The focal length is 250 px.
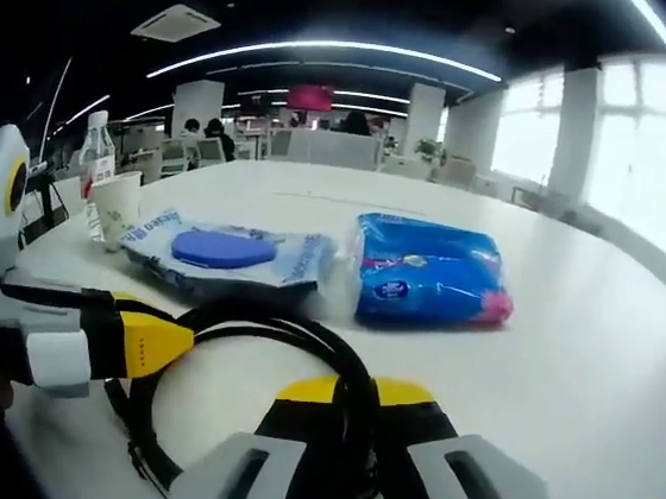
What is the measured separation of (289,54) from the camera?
3.490m

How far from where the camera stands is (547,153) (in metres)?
2.047

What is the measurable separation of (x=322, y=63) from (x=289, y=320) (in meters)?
5.195

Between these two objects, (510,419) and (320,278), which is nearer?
(510,419)

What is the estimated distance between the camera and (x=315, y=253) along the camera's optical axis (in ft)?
0.682

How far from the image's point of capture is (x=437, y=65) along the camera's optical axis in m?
3.334

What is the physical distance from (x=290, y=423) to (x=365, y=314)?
0.106 metres

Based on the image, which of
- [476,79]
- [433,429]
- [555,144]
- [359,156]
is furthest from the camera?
[476,79]

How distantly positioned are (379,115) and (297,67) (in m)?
2.099

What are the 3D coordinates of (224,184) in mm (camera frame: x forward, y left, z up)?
(559, 264, 159)

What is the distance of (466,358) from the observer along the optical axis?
14.5 cm

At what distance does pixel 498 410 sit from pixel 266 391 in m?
0.136

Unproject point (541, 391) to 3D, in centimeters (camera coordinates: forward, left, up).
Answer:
(10.9, -14.4, -9.7)

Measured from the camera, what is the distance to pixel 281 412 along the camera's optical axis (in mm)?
73

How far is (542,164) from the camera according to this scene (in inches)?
84.66

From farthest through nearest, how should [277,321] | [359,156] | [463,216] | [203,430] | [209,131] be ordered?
1. [209,131]
2. [359,156]
3. [463,216]
4. [277,321]
5. [203,430]

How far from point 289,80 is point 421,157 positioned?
10.255ft

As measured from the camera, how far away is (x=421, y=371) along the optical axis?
13.6cm

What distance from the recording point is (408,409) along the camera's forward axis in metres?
0.074

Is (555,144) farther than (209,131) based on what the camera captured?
No

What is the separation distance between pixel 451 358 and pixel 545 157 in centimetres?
336.4

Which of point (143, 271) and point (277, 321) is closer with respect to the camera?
point (277, 321)

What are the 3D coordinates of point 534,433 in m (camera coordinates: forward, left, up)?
(0.082, -0.118, -0.108)
